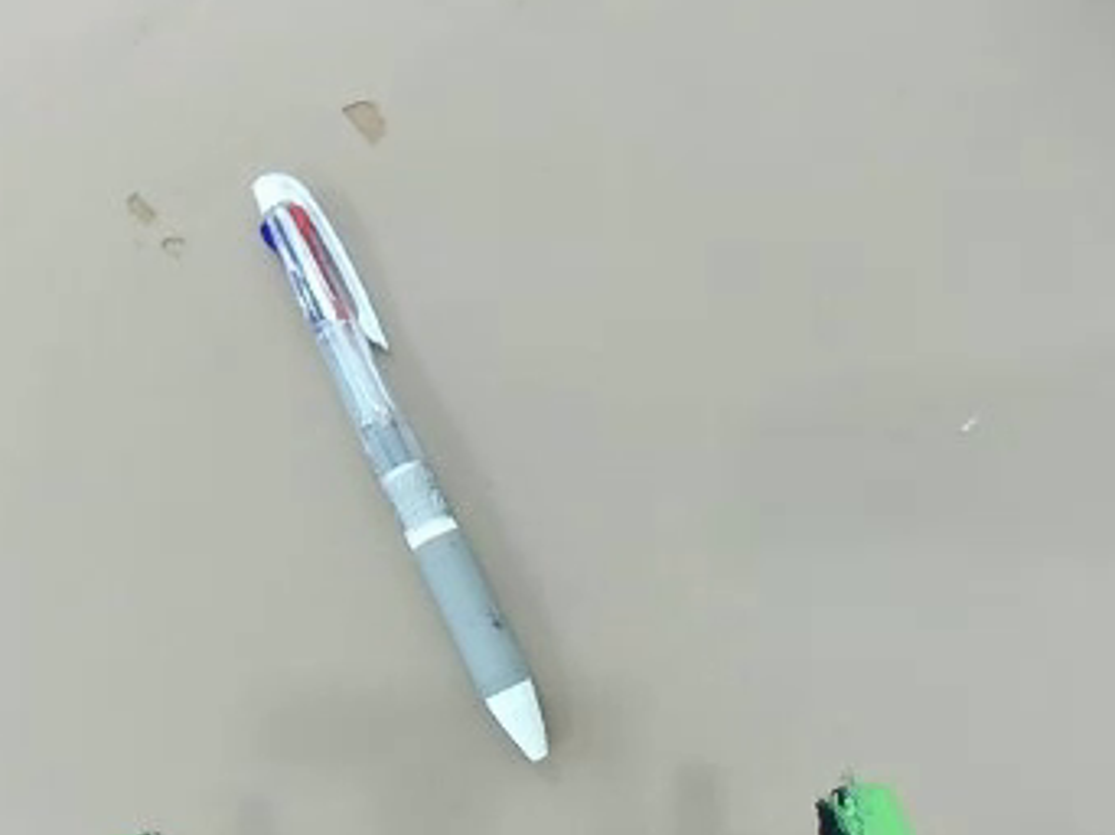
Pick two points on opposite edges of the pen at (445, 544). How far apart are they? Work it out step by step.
True size ≈ 14.3 cm
Endpoints: (272, 173), (545, 758)
Size in pixels = √((545 - 272)² + (758 - 173)²) = 646 px
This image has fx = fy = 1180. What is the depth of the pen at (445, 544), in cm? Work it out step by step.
Distance = focal length · true size / size in pixels = 1180 · 14.3 / 646 = 26.1 cm
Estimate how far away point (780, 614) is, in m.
0.239
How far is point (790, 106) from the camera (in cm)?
24.9
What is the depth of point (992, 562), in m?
0.232
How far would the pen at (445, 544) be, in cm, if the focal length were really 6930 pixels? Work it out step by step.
Distance = focal length · true size / size in pixels = 6930 · 14.3 / 646 = 153.4 cm
